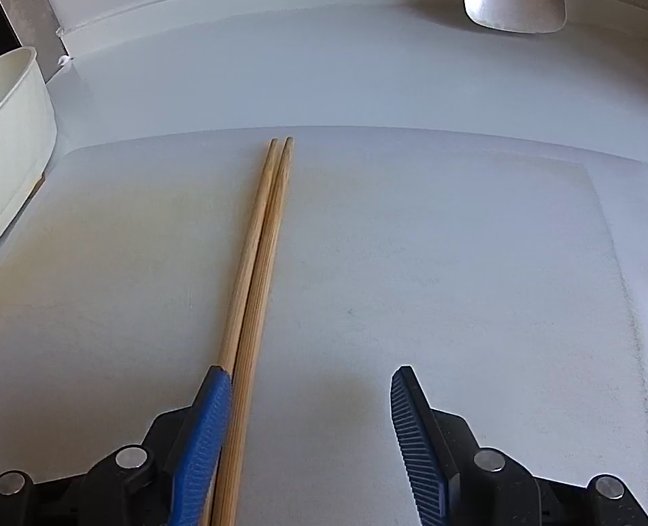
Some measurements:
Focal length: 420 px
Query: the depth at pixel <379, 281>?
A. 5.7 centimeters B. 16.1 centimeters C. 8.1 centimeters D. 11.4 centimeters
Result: B
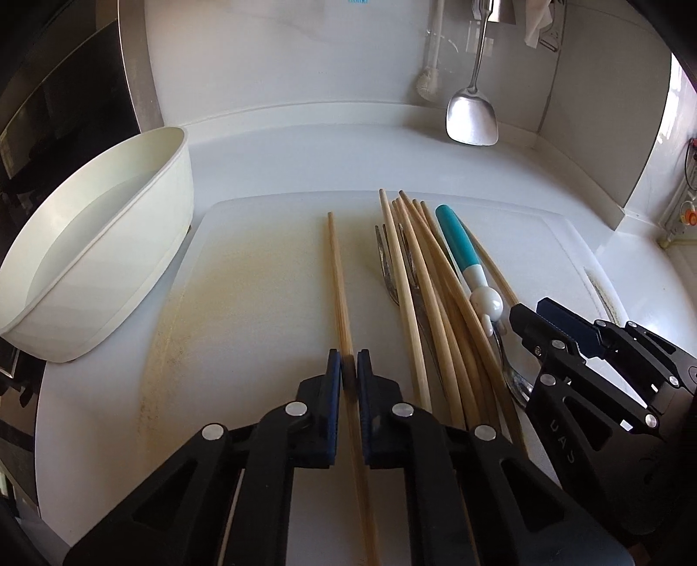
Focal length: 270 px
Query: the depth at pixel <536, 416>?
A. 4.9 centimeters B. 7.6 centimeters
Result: B
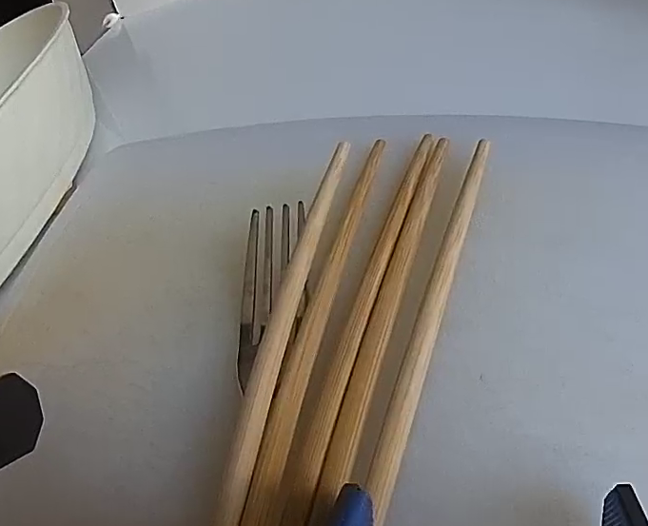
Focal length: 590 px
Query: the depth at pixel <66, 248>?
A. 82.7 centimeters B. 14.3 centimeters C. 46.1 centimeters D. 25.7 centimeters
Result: D
